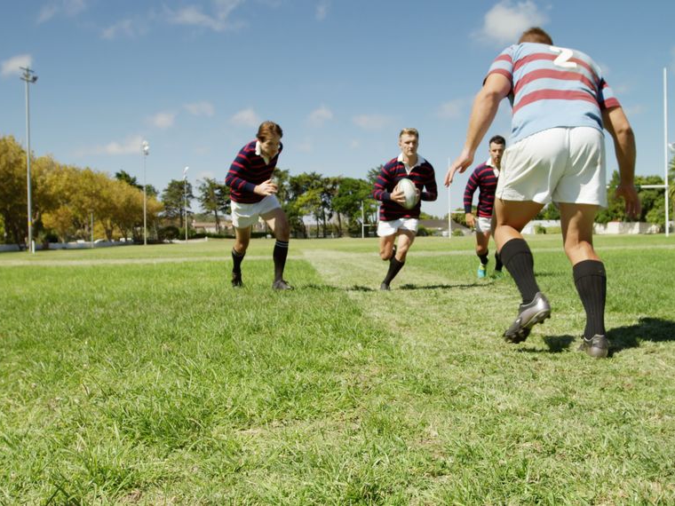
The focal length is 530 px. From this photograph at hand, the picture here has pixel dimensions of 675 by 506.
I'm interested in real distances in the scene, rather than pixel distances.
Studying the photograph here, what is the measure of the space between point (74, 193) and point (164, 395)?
63.6 metres

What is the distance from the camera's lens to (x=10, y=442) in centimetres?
206

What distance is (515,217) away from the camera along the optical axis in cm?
363

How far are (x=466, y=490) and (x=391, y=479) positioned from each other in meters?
0.24

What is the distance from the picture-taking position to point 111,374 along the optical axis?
2.99 meters

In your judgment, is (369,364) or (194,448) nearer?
(194,448)

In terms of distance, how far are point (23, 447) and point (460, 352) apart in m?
2.23

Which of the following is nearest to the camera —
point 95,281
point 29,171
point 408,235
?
point 408,235

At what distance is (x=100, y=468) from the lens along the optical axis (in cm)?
177

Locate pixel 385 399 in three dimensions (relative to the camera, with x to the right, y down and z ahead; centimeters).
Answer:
(22, 66, 235)

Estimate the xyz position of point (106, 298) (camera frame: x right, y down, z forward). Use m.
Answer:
(-2.76, 0.55, 6.67)

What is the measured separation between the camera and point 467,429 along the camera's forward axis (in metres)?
1.94

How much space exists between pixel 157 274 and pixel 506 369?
8.89 m

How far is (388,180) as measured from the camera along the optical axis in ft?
24.2

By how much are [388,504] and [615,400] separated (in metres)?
1.29

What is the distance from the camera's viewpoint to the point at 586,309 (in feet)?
10.7

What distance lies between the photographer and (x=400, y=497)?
1.48 metres

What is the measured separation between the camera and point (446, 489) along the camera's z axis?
4.91 ft

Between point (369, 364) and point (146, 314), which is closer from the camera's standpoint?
point (369, 364)

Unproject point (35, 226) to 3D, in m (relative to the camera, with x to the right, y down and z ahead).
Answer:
(-30.85, -2.71, 58.00)

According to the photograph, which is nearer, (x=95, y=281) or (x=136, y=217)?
(x=95, y=281)

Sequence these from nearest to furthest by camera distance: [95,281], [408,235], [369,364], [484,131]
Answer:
[369,364] < [484,131] < [408,235] < [95,281]

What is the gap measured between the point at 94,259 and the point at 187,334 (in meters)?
19.0
